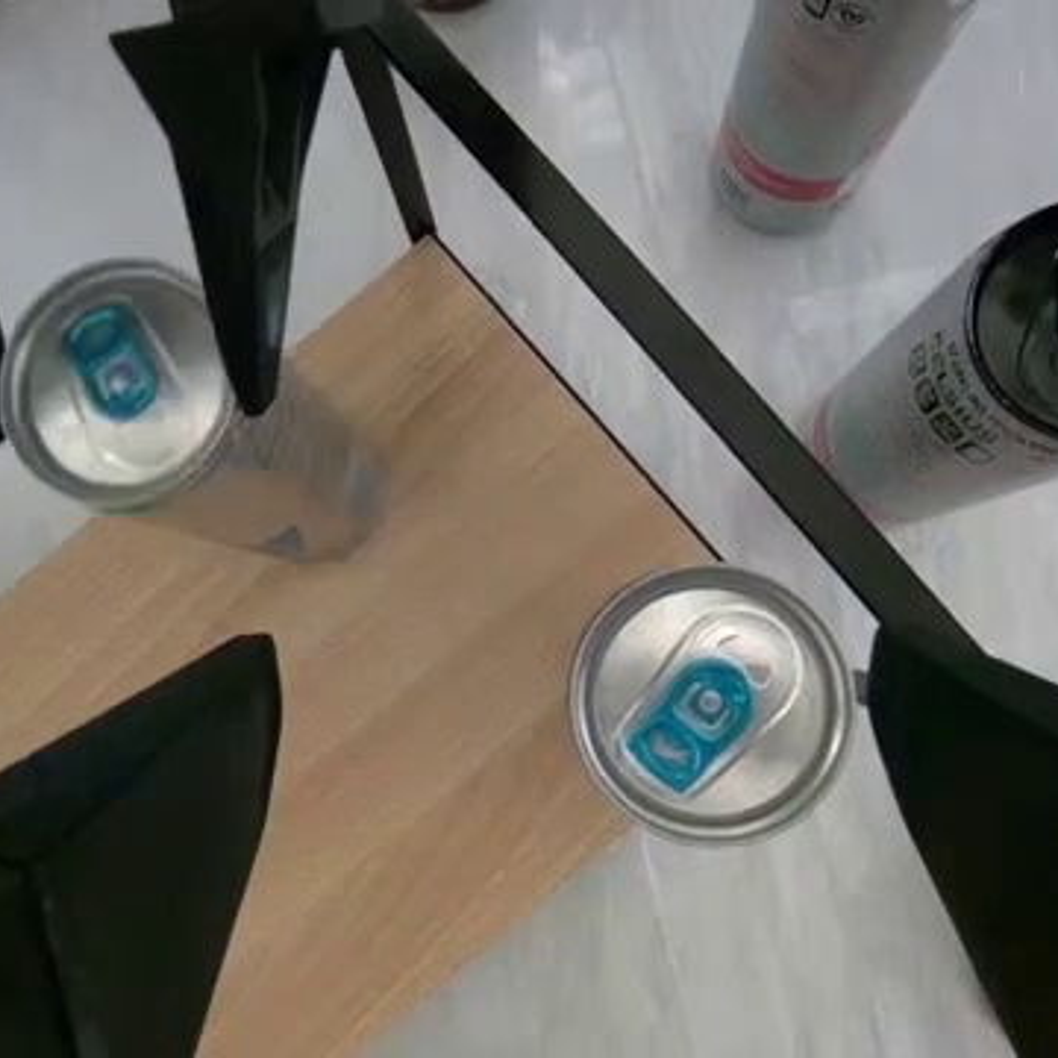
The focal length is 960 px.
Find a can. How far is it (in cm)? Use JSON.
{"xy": [709, 674], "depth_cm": 17.0}
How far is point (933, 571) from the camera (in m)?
0.344
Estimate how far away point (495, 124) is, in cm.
19.2
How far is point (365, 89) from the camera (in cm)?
25.0
